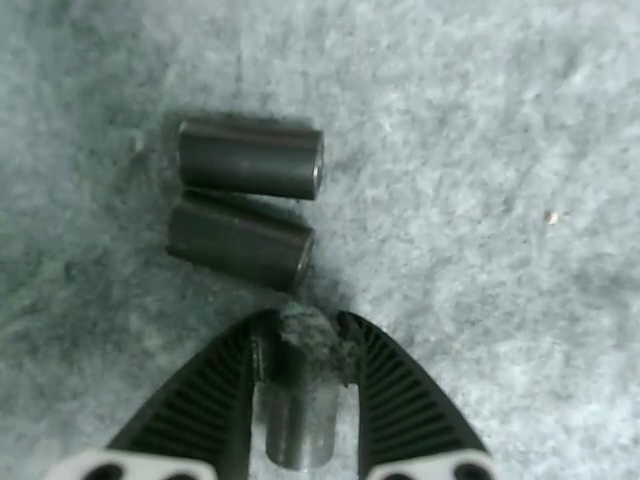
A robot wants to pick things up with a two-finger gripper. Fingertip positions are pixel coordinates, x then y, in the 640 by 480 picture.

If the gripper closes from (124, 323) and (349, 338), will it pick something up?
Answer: No

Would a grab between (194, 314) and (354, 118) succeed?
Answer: Yes

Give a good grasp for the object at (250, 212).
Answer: [[136, 190], [362, 220]]

